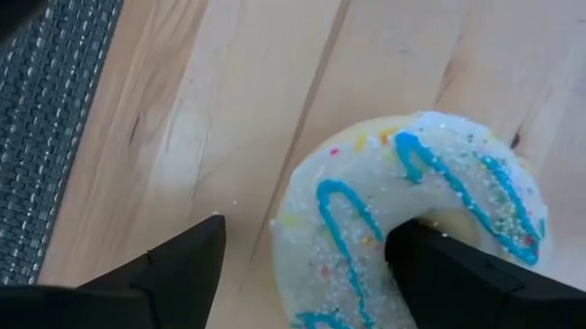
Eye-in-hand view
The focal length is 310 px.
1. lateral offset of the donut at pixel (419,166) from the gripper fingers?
Maybe 2.5cm to the right.
